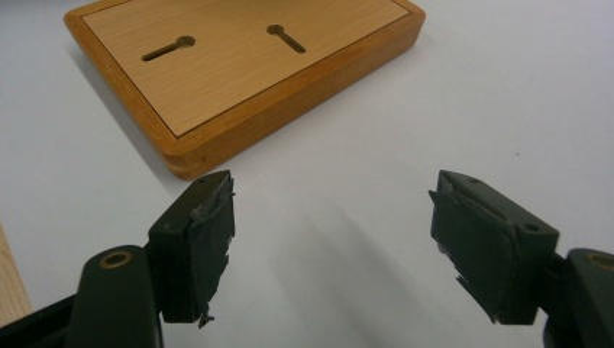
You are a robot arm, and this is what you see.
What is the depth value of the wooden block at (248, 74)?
15.1 cm
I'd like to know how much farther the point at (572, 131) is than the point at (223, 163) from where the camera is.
2.5 cm
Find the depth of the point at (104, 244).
12.7 cm
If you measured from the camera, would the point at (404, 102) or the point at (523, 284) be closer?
the point at (523, 284)
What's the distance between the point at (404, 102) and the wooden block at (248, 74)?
8.8 cm
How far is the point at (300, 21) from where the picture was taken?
17.5 cm
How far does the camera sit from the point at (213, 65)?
15.3 cm
